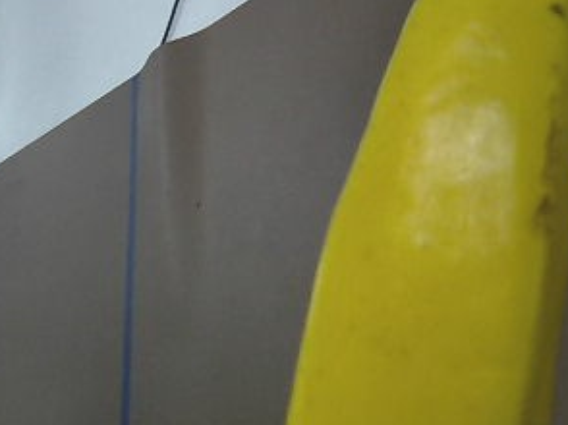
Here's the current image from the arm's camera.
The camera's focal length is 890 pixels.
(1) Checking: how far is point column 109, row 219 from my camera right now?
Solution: 72.1 cm
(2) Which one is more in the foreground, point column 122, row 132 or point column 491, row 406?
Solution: point column 491, row 406
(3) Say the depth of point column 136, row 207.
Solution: 69.6 cm
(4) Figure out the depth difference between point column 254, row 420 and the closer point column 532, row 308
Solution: 42.1 cm
